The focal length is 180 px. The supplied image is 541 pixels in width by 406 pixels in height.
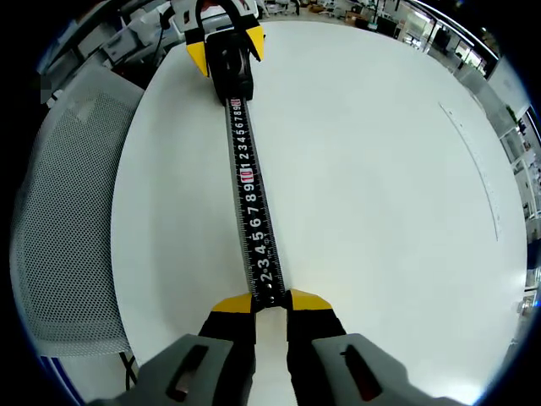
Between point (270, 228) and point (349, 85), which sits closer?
point (270, 228)

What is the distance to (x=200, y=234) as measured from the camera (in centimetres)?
14.2

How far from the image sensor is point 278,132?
16.8cm

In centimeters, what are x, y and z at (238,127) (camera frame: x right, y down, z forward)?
(-3.2, -7.9, 15.6)

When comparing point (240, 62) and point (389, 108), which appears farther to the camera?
point (389, 108)

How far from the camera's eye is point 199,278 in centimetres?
13.2

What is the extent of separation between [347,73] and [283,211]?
24.8 cm

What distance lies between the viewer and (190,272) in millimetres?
134

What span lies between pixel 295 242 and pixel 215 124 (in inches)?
5.91

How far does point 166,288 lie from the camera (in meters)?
0.130

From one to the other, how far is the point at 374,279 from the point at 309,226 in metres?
0.074

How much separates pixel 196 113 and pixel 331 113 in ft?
0.531

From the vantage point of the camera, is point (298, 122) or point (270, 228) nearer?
point (270, 228)

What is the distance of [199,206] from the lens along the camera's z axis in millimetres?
150

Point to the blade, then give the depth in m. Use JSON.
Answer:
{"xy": [249, 194], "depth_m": 0.136}

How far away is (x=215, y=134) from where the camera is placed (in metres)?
0.172

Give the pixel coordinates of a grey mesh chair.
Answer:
[62,211]

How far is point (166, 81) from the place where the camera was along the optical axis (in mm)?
224

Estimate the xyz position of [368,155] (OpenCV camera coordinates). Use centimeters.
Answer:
(9.7, -5.5, 15.7)
